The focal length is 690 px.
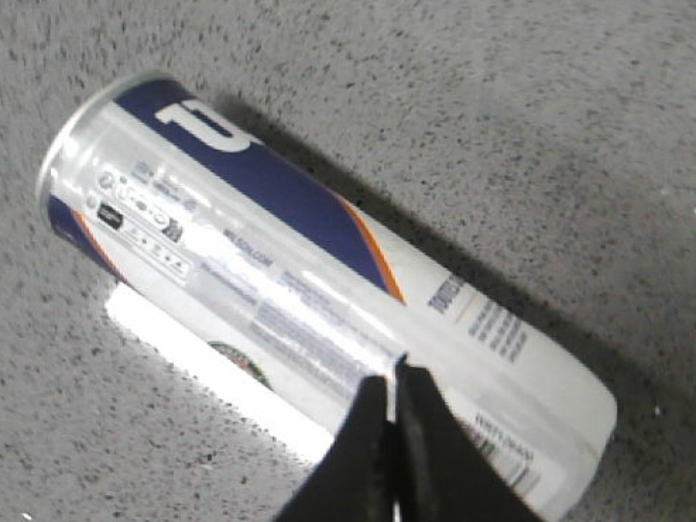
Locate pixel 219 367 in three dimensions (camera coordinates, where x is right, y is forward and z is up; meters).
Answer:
(-0.055, 0.305, -0.046)

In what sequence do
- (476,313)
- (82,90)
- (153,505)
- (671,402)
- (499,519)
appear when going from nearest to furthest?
(499,519), (476,313), (671,402), (153,505), (82,90)

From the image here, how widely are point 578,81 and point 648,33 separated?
37 millimetres

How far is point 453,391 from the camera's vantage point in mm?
218

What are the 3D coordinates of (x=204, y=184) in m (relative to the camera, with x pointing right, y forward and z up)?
(-0.048, 0.234, 0.026)

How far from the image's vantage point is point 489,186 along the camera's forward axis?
298 millimetres

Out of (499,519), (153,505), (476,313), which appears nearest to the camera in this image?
(499,519)

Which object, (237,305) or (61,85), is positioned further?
(61,85)

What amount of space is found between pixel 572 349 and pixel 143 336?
0.184m

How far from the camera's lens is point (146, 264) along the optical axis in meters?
0.242

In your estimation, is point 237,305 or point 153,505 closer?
point 237,305

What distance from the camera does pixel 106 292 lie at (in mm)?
314

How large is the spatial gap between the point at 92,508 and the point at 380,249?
0.176 metres

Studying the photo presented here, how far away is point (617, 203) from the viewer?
0.951 ft

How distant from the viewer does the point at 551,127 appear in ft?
0.973

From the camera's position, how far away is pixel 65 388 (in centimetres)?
31.3

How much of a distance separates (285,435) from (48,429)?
10.3 centimetres

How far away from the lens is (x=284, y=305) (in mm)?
228

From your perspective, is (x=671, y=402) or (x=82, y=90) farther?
(x=82, y=90)

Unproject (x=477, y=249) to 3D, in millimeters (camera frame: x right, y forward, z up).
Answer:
(56, 296, 5)

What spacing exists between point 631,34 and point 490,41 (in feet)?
0.200

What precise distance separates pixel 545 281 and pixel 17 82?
25.6cm

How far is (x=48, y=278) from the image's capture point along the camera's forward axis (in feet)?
1.045
